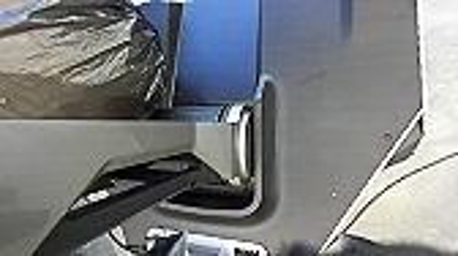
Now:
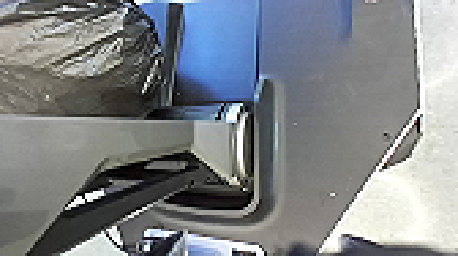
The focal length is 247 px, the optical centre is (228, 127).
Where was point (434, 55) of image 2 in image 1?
[443, 71]
